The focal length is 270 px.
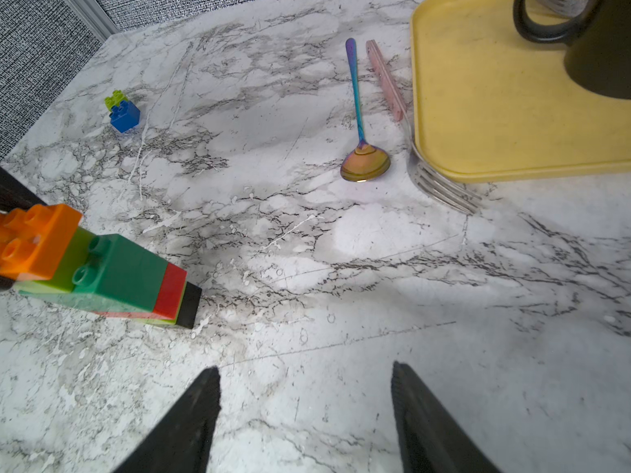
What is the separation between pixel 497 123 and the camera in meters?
0.216

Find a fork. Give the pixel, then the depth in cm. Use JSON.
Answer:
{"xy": [445, 191], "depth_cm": 19.5}

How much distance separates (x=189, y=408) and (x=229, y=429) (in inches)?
5.21

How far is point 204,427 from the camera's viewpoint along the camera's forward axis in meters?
0.083

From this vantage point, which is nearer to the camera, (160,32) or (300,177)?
(300,177)

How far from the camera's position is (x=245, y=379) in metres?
0.191

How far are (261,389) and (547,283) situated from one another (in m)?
0.185

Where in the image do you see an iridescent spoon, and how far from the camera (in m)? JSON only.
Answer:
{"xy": [360, 119], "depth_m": 0.259}

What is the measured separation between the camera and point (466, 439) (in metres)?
0.067

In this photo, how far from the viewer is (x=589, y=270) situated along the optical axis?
0.531 ft

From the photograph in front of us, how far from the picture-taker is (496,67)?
238 mm

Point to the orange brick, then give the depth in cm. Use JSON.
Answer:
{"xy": [27, 242], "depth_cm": 11.3}

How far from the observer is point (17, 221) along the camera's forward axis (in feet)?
0.394

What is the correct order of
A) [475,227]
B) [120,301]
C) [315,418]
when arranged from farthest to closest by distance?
[475,227]
[315,418]
[120,301]

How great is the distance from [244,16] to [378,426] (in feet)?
1.817

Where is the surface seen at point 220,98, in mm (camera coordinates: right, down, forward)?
(-129, -173, 358)

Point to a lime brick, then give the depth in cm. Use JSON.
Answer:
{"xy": [115, 98], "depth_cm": 41.4}

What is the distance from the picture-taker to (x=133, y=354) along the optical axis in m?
0.227

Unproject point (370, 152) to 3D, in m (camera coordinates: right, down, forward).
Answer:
(0.044, -0.065, 0.227)

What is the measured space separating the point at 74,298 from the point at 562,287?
0.898ft

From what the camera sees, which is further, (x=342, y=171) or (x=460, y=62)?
(x=460, y=62)
